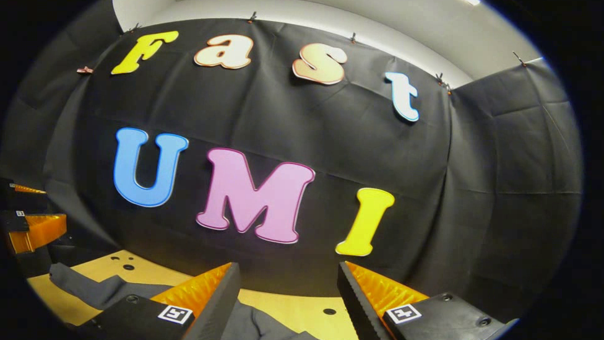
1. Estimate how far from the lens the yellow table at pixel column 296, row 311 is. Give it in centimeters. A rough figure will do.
54 cm
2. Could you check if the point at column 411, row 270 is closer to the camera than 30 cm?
No
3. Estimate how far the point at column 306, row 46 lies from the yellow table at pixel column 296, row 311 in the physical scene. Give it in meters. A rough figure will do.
1.19 m
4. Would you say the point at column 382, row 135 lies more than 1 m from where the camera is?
No
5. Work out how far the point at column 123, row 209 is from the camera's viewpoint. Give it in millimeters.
523 mm
